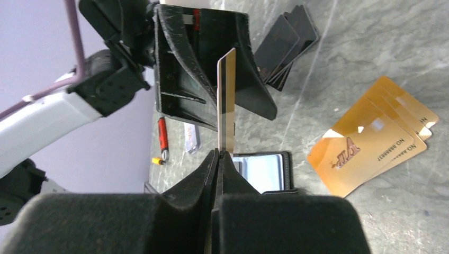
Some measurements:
Which direction, right or left, should a viewer glance to move from the orange-tan card marked VIP at <356, 148> over to the black credit card at <281, 39> in this picture?
left

Which of the orange-tan card marked VIP at <356, 148> or the black credit card at <281, 39> would a wiper moving upward from the image's bottom border reach sooner?
the orange-tan card marked VIP

If a robot asked for the item further right, in the camera's view, chose wrongly, which did it take, the black credit card at <281, 39> or the orange-tan card marked VIP at <356, 148>?
the black credit card

Suppose the wrist-camera picture is spun 180 degrees. Of the orange-tan card marked VIP at <356, 148> or the black credit card at <281, 39>, which ends up closer to the image's bottom?
the black credit card

